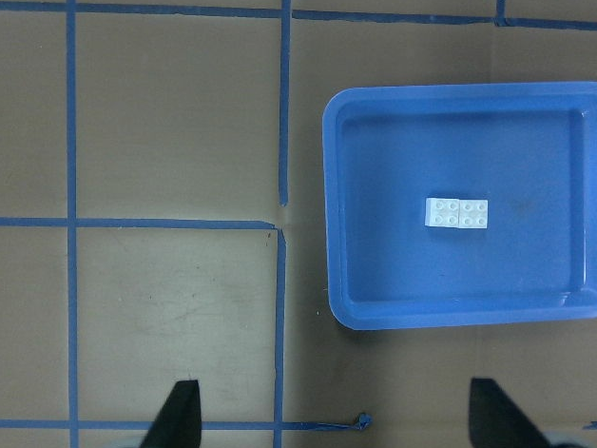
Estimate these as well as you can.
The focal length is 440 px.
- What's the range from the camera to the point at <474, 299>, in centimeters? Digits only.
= 52
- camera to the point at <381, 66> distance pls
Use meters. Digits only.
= 0.51
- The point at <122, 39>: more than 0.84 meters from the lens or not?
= No.
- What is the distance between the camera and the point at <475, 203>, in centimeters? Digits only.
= 50
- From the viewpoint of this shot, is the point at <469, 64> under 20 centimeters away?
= No.
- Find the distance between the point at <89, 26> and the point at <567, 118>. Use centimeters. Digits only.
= 56
